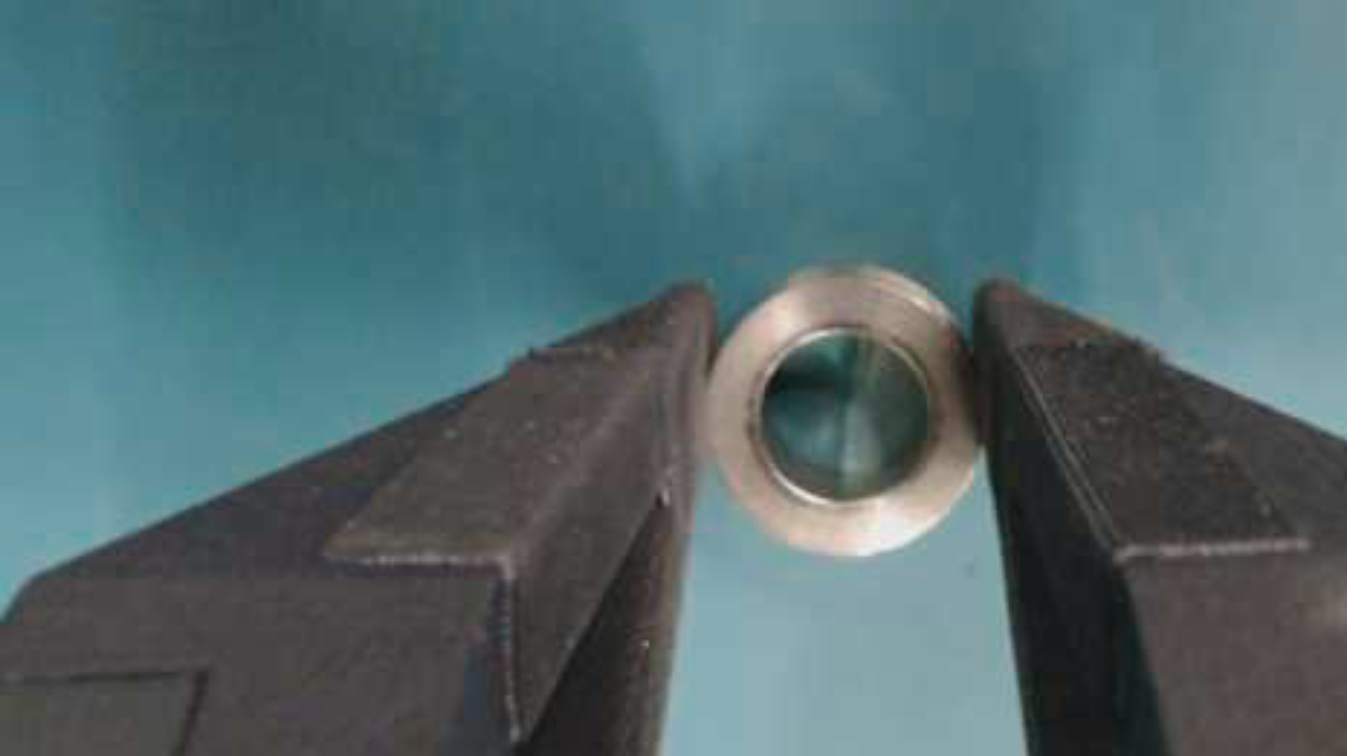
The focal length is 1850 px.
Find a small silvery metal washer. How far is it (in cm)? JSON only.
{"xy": [841, 383], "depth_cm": 14.7}
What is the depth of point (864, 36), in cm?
14.7
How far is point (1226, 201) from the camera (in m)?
0.149
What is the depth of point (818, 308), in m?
0.142
